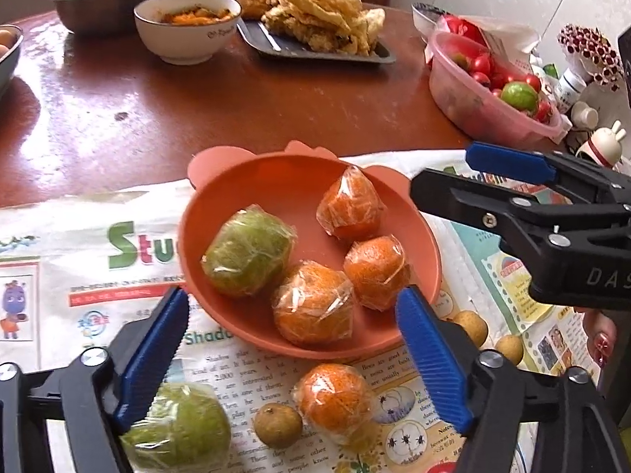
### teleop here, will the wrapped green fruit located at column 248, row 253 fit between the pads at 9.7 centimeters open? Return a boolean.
True

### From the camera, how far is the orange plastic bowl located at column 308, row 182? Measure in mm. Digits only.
232

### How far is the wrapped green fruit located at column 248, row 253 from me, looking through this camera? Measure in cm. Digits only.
15.7

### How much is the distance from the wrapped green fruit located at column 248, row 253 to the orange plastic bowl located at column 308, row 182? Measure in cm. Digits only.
9.1

